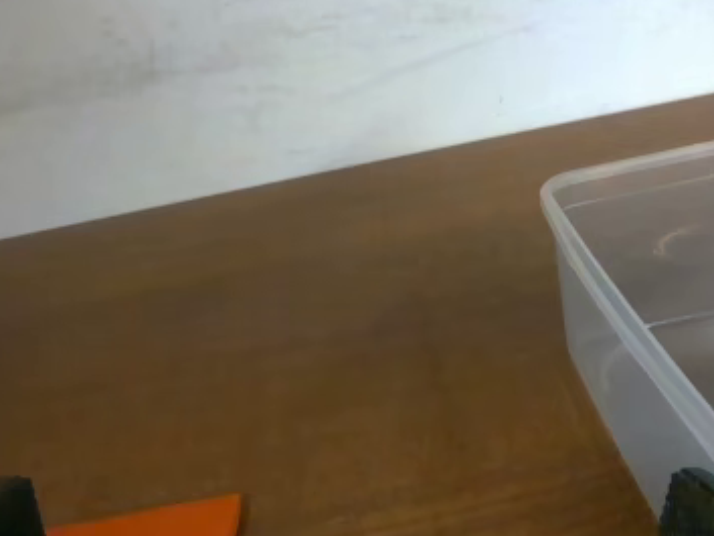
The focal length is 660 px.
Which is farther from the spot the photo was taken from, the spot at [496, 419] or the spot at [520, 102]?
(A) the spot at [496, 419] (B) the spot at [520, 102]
B
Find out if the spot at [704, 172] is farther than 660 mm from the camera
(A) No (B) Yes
A
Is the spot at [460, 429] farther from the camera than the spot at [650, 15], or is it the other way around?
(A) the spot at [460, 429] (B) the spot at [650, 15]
B
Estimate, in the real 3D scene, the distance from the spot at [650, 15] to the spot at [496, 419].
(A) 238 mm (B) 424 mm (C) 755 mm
B
